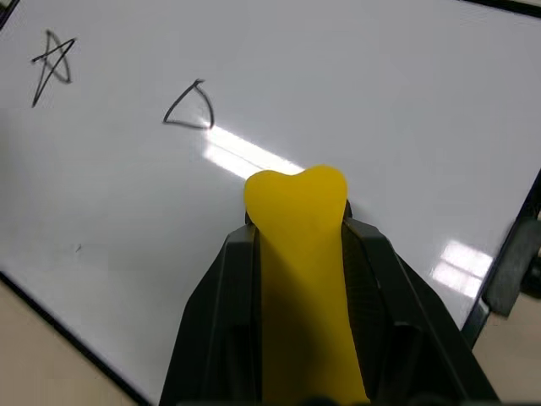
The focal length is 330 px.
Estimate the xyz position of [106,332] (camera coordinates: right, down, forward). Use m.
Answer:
(-0.066, 0.054, 0.136)

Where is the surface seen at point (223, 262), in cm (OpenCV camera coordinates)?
(-1.0, 1.3, 7.5)

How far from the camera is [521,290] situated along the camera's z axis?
0.104 metres

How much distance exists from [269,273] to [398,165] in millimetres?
66

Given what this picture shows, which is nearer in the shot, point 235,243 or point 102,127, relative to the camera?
point 235,243

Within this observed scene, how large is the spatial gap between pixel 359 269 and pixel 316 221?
2.3 cm

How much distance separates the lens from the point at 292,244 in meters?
0.096

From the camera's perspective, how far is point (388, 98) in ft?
0.429

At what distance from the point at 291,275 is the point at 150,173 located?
0.284 ft

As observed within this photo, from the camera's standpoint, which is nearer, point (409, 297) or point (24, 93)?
point (409, 297)

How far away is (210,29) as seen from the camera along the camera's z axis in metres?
0.158

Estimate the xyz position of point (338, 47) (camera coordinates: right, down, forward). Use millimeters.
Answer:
(31, -66, 141)

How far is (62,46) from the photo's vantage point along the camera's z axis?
17.7cm

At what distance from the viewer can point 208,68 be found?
15.3 centimetres

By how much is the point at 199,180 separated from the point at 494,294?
0.374ft

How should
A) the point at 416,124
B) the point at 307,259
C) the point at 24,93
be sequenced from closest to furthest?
the point at 307,259 → the point at 416,124 → the point at 24,93

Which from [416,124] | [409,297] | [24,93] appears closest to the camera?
[409,297]

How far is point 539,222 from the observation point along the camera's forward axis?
106mm

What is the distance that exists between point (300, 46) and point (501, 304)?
12.3cm

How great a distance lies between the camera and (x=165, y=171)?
0.147 metres

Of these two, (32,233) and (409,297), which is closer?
(409,297)

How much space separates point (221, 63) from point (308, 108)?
4.8 cm

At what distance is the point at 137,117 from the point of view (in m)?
0.157
